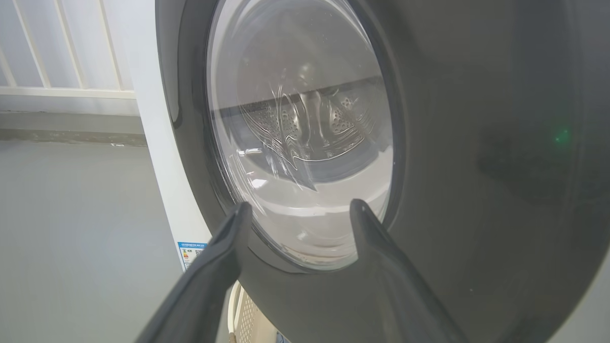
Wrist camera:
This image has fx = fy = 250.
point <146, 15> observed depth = 32.7 cm
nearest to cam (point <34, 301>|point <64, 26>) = point <34, 301>
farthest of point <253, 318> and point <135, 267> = point <135, 267>
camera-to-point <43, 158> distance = 104.0 cm
